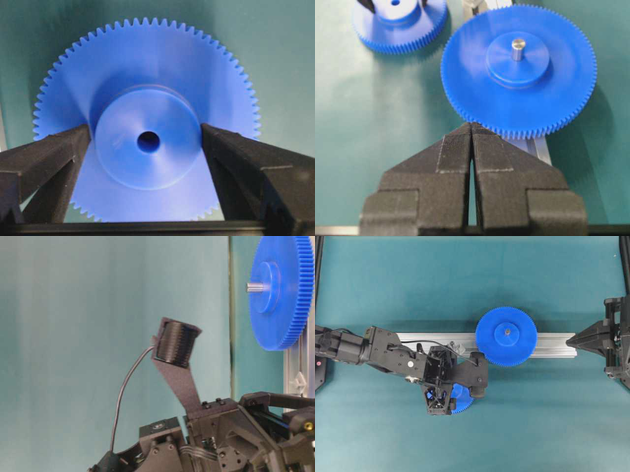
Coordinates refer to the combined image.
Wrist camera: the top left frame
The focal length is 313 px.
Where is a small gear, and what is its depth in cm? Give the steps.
Location: (148, 143)
Endpoints: (33, 121), (258, 117)
Size in the image = √((258 - 33)² + (121 - 117)²) = 225 px
Real size ≈ 12.8 cm
Depth = focal length · real size / size in the image = 313 · 12.8 / 225 = 17.8 cm
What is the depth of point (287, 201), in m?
0.09
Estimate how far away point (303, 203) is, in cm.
8.1
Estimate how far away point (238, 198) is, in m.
0.13
